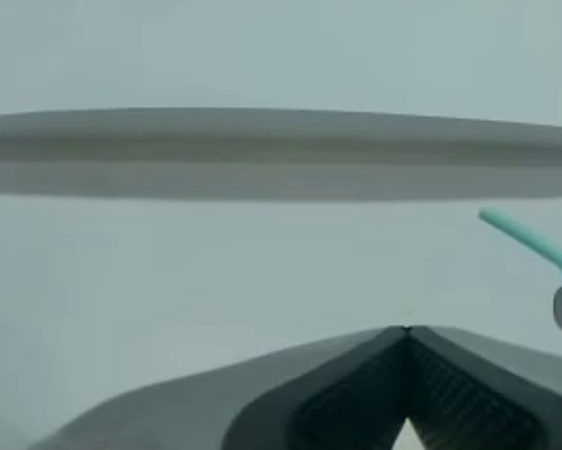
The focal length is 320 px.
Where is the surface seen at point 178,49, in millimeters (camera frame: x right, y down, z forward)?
(-250, -375, 669)

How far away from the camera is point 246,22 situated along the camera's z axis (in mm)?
671

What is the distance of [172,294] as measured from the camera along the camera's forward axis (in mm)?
729

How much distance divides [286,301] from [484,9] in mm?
926

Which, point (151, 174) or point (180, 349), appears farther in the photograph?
point (151, 174)

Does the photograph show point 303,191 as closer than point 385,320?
No

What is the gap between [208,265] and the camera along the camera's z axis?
73.2 cm

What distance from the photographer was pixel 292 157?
2.478 ft

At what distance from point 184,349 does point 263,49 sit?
2.163 feet

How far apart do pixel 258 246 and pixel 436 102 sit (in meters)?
0.50

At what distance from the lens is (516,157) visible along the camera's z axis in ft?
2.27

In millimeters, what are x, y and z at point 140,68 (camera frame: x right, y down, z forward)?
(-328, -324, 668)

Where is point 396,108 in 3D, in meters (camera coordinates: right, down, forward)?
(0.226, -0.236, 0.588)

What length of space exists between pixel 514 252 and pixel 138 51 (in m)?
1.02

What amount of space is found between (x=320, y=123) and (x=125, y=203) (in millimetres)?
493

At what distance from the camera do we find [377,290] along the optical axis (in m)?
0.68

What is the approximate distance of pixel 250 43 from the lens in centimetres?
65.5

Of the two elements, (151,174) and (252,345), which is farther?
(151,174)

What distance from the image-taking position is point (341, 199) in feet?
2.38

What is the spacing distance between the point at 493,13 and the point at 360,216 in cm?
69.3

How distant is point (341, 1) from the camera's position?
0.66 m
